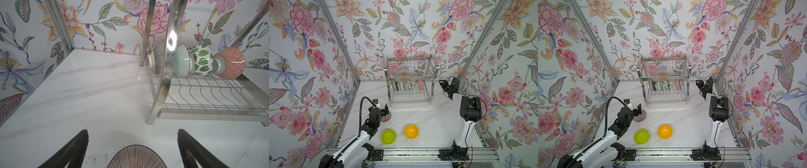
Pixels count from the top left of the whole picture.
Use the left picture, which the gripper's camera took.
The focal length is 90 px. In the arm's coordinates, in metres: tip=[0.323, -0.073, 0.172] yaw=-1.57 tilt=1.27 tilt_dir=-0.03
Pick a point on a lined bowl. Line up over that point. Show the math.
Lined bowl: pixel (158, 60)
Going straight down, the gripper lands at: (127, 160)
Offset right in the picture ≈ 0.093 m
Offset up in the picture ≈ 0.237 m
Picture right, in the arm's axes = (cos(yaw), sin(yaw)) = (cos(-1.57), sin(-1.57)) = (0.001, -1.000)
Picture up, in the arm's axes = (-sin(yaw), cos(yaw)) = (1.000, 0.001)
Move = offset right × picture right + offset up × picture up = 0.093 × (0.001, -1.000) + 0.237 × (1.000, 0.001) = (0.237, -0.093) m
Goal = tip + move = (0.323, -0.073) + (0.237, -0.093) = (0.560, -0.166) m
Length of the move = √(0.237² + (-0.093)²) = 0.255 m
Lined up to begin with (within 0.02 m)? 0.255 ≥ 0.02, so no
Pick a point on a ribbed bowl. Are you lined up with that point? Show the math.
Ribbed bowl: pixel (137, 157)
Going straight down, the gripper lands at: (127, 160)
Offset right in the picture ≈ 0.021 m
Offset up in the picture ≈ 0.005 m
Picture right, in the arm's axes = (cos(yaw), sin(yaw)) = (cos(-1.57), sin(-1.57)) = (0.001, -1.000)
Picture up, in the arm's axes = (-sin(yaw), cos(yaw)) = (1.000, 0.001)
Move = offset right × picture right + offset up × picture up = 0.021 × (0.001, -1.000) + 0.005 × (1.000, 0.001) = (0.005, -0.021) m
Goal = tip + move = (0.323, -0.073) + (0.005, -0.021) = (0.328, -0.094) m
Length of the move = √(0.005² + (-0.021)²) = 0.022 m
Lined up (within 0.02 m)? 0.022 ≥ 0.02, so no
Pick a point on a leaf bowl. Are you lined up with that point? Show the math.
Leaf bowl: pixel (201, 60)
Going straight down, the gripper lands at: (127, 160)
Offset right in the picture ≈ 0.241 m
Offset up in the picture ≈ 0.238 m
Picture right, in the arm's axes = (cos(yaw), sin(yaw)) = (cos(-1.57), sin(-1.57)) = (0.001, -1.000)
Picture up, in the arm's axes = (-sin(yaw), cos(yaw)) = (1.000, 0.001)
Move = offset right × picture right + offset up × picture up = 0.241 × (0.001, -1.000) + 0.238 × (1.000, 0.001) = (0.238, -0.241) m
Goal = tip + move = (0.323, -0.073) + (0.238, -0.241) = (0.561, -0.314) m
Length of the move = √(0.238² + (-0.241)²) = 0.339 m
Lined up (within 0.02 m)? 0.339 ≥ 0.02, so no
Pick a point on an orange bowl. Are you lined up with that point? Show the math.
Orange bowl: pixel (230, 64)
Going straight down, the gripper lands at: (127, 160)
Offset right in the picture ≈ 0.352 m
Offset up in the picture ≈ 0.241 m
Picture right, in the arm's axes = (cos(yaw), sin(yaw)) = (cos(-1.57), sin(-1.57)) = (0.001, -1.000)
Picture up, in the arm's axes = (-sin(yaw), cos(yaw)) = (1.000, 0.001)
Move = offset right × picture right + offset up × picture up = 0.352 × (0.001, -1.000) + 0.241 × (1.000, 0.001) = (0.241, -0.352) m
Goal = tip + move = (0.323, -0.073) + (0.241, -0.352) = (0.564, -0.425) m
Length of the move = √(0.241² + (-0.352)²) = 0.427 m
Lined up (within 0.02 m)? 0.427 ≥ 0.02, so no
